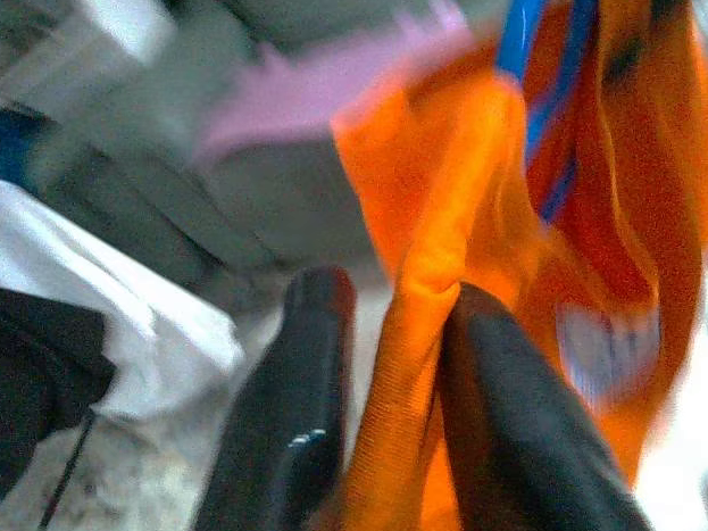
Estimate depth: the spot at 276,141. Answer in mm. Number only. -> 856
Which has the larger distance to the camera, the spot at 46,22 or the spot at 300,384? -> spot at 46,22
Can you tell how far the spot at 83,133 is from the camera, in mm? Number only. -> 935
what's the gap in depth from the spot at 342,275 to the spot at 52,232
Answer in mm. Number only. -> 598
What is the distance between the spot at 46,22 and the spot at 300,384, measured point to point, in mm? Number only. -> 1280
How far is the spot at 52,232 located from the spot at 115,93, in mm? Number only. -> 417
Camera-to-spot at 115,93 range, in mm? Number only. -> 958
